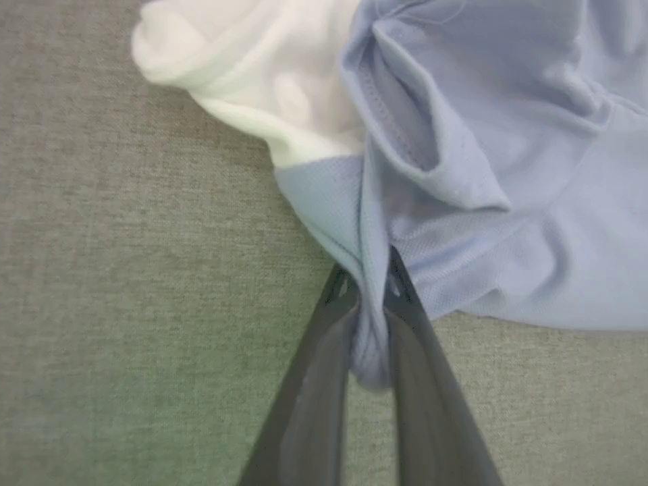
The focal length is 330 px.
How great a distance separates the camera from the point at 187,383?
10.5 centimetres

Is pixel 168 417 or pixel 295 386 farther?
pixel 168 417

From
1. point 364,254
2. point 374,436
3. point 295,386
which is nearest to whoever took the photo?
point 295,386

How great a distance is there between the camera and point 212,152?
0.370ft

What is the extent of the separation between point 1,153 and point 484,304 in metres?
0.167

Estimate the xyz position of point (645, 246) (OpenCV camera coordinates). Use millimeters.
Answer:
(147, 2, 132)

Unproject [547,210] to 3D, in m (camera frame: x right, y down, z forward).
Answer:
(0.091, -0.013, 0.124)

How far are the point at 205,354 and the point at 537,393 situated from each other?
0.123 m

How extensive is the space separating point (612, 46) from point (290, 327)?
0.205 metres

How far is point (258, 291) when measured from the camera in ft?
0.359

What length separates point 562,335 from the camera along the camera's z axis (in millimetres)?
125

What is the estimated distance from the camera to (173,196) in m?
0.109

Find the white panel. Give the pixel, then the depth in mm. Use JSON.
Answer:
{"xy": [262, 88], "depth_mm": 103}

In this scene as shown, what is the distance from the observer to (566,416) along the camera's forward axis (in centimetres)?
12.2

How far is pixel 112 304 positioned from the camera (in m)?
0.104

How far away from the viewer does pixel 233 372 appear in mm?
106

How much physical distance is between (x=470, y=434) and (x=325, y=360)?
3.0 cm

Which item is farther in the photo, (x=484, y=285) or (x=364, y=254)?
(x=484, y=285)
